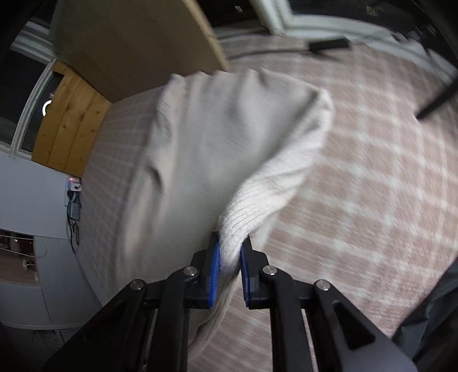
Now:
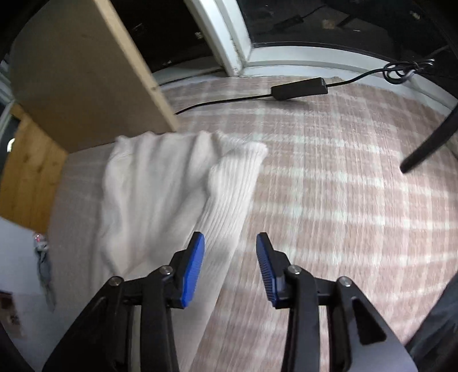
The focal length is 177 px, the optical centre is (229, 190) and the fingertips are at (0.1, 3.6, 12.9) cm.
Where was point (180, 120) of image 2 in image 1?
[230, 64]
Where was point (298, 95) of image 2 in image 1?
[327, 48]
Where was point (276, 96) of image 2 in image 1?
[311, 49]
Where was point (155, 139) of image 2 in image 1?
[208, 76]
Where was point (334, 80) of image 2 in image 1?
[358, 43]
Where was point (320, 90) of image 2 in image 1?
[348, 48]
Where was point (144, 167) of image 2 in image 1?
[197, 96]
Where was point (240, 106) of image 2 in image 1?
[280, 56]
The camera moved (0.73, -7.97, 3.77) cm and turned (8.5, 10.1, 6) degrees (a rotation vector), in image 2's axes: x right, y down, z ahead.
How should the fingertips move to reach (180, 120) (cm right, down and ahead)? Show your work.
Match in image 1: (230, 64)
Lens distortion: too large to triangulate
Depth by eye ≈ 25.1 cm
Right of the camera ≈ -7.6 cm
Down from the camera ≈ -10.9 cm
Offset = (right, down, depth) − fingertips = (-7.6, -10.9, 25.1) − (0.1, 3.6, 12.9) = (-7.7, -14.5, 12.2) cm
Between the fingers? no
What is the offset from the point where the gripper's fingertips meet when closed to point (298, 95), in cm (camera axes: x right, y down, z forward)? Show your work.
Match in image 1: (327, 48)
Lens distortion: too large to triangulate
Depth by eye ≈ 18.4 cm
Right of the camera ≈ 8.5 cm
Down from the camera ≈ -11.9 cm
Offset = (right, down, depth) − fingertips = (8.5, -11.9, 18.4) − (0.1, 3.6, 12.9) = (8.4, -15.5, 5.5) cm
Between the fingers? no
